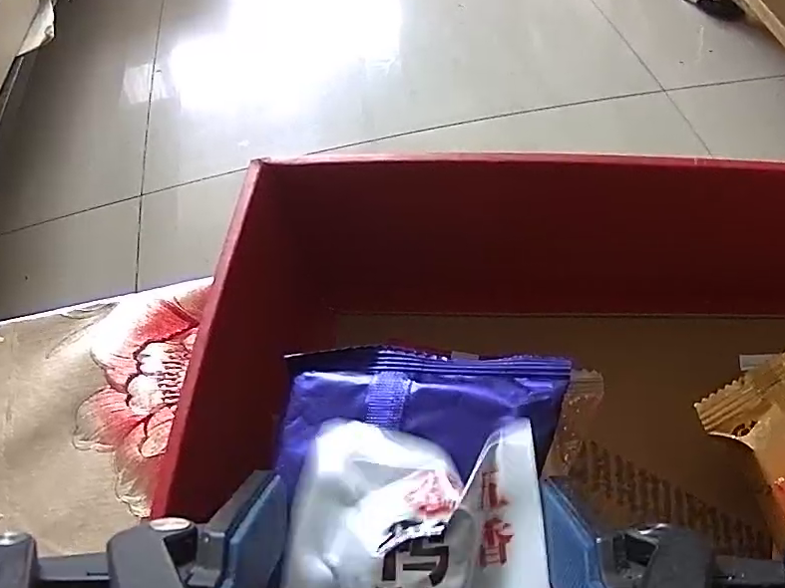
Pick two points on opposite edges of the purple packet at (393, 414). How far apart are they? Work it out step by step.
Physical span ≈ 7.5 cm
Edge pixels: (276, 429), (567, 392)
Span in the image = √((567 − 276)² + (429 − 392)²) = 293 px
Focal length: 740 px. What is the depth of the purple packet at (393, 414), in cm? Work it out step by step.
Depth = focal length × physical span ÷ span in the image = 740 × 7.5 ÷ 293 = 18.9 cm
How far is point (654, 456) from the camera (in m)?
0.23
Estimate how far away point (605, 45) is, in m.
0.84
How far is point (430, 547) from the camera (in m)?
0.15
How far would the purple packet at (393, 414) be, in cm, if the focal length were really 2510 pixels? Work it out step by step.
Depth = focal length × physical span ÷ span in the image = 2510 × 7.5 ÷ 293 = 64.2 cm
